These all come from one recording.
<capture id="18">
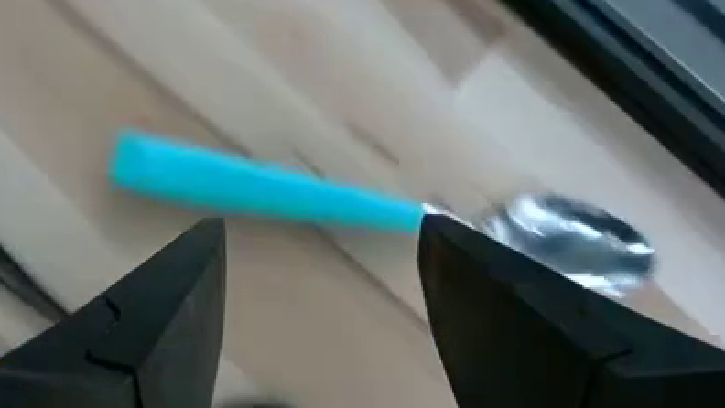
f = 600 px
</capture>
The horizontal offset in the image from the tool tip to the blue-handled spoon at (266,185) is 15 millimeters to the left.
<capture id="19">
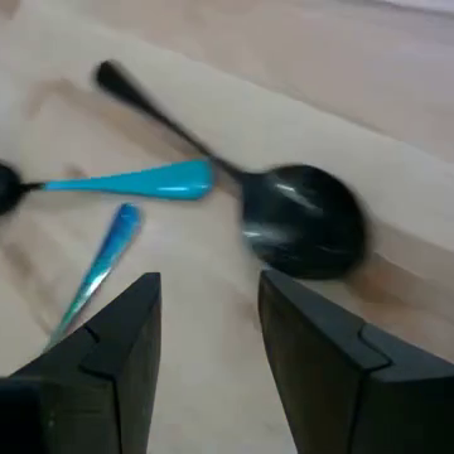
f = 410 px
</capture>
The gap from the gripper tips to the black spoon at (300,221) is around 66 millimeters.
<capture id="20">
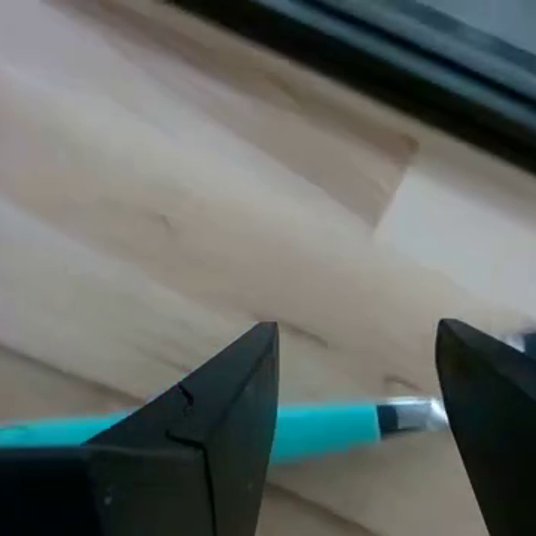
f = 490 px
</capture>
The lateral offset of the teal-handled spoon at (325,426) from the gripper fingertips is 10 millimeters to the left.
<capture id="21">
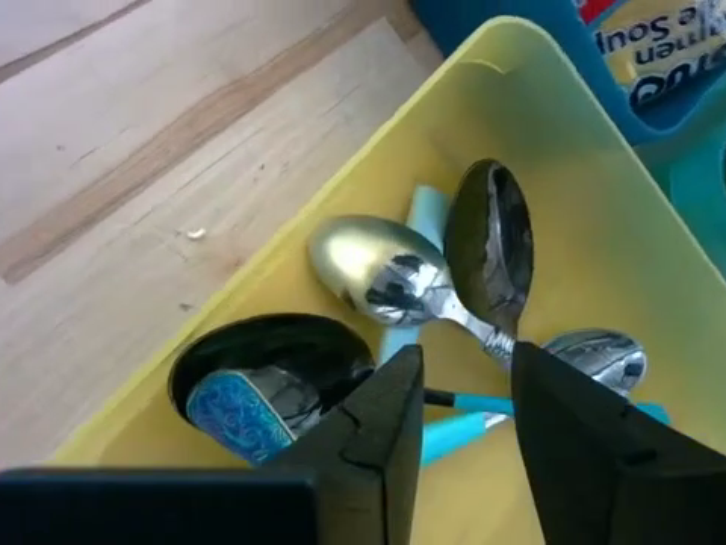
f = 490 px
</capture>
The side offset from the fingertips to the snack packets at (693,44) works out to 85 millimeters to the right.
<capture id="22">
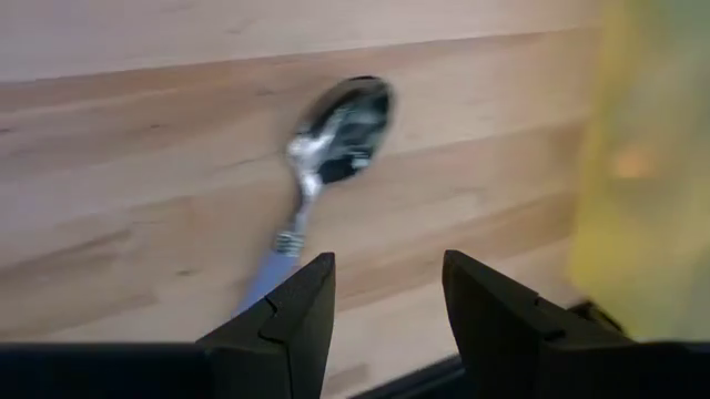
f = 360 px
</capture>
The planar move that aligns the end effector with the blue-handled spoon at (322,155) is 25 millimeters to the left and 24 millimeters up.
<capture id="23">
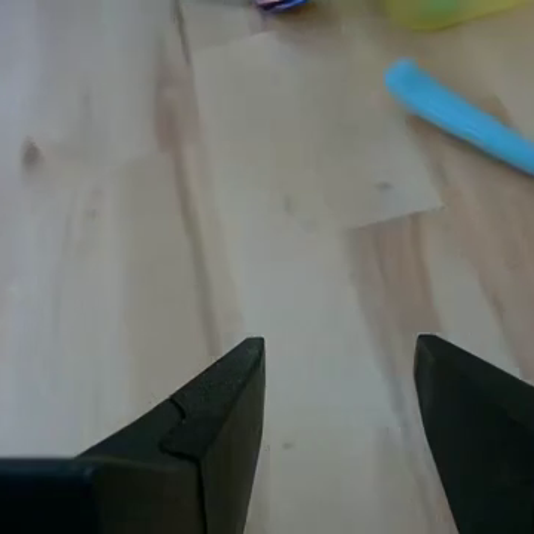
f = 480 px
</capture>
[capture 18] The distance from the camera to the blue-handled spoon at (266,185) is 202 millimeters.
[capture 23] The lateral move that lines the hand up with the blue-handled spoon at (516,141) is 76 millimeters to the right.
